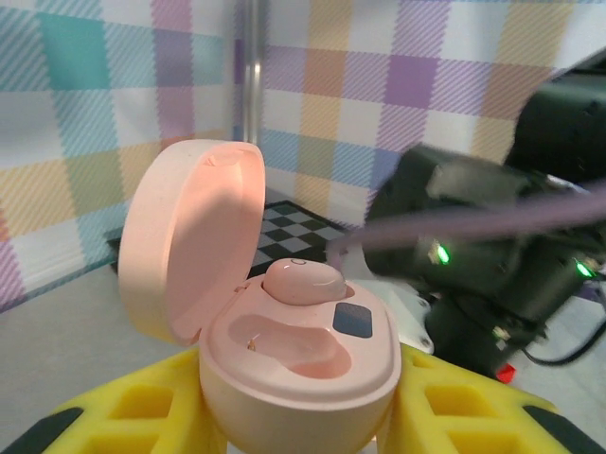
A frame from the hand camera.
<question>Once the image is turned upside down by a half-turn rotation, is the lid on the right or left of the pink earbud located at (295, 281)?</question>
<answer>Right</answer>
<question>If I want a cropped picture showing the lid without the pink earbud located at (295, 281), should I cut from the left or right side?</question>
<answer>Right</answer>
